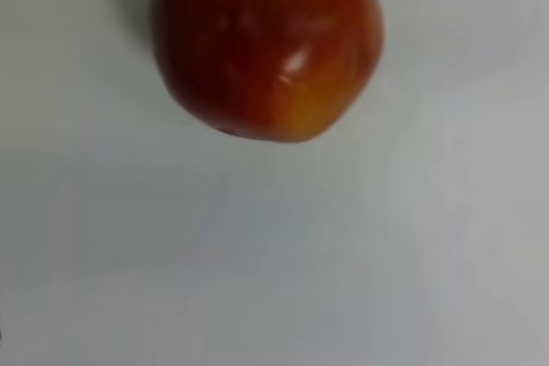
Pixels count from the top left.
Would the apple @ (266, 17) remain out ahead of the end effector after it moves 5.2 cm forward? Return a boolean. true
